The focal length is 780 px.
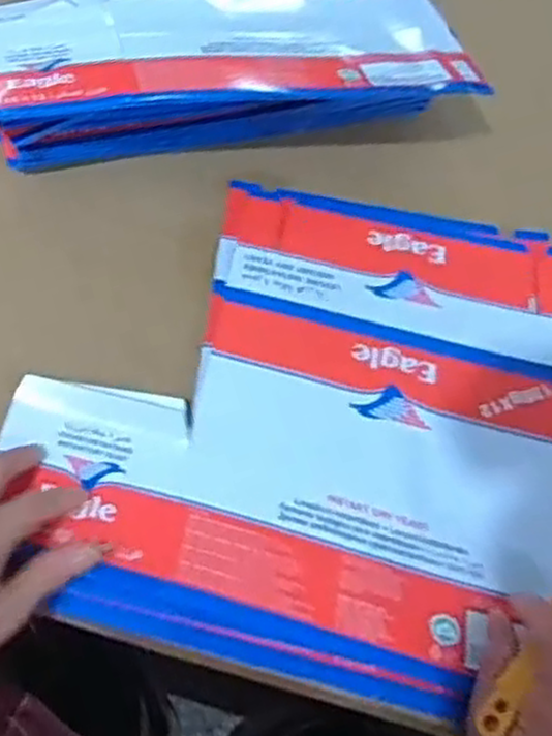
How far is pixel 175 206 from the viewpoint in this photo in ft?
1.923

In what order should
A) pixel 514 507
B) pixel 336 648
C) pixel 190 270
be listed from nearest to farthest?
pixel 336 648 < pixel 514 507 < pixel 190 270

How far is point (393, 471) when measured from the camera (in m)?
0.515

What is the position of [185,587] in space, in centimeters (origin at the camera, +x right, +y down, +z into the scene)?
(-5.4, 11.9, 45.7)

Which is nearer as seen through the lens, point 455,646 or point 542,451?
point 455,646

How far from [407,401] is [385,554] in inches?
3.90

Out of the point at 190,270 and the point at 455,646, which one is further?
the point at 190,270

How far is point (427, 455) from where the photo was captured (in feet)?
1.727

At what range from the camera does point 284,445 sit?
19.72 inches

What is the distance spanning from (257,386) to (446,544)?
0.456ft

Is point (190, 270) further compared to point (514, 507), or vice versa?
point (190, 270)

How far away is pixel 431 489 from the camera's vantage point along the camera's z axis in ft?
1.694

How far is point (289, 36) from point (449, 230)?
0.602 feet

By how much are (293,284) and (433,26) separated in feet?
0.825

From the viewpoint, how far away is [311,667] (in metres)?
0.470

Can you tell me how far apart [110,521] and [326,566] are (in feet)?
0.408

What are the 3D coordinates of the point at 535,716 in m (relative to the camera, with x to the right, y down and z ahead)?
(0.117, 0.160, 0.438)

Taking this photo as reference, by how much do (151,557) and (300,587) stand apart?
0.084 meters

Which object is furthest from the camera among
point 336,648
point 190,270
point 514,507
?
point 190,270

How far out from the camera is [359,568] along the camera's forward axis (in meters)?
0.483

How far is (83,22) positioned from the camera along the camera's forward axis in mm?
538

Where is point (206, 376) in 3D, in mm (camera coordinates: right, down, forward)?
(-47, 4, 512)

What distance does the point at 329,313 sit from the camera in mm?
546
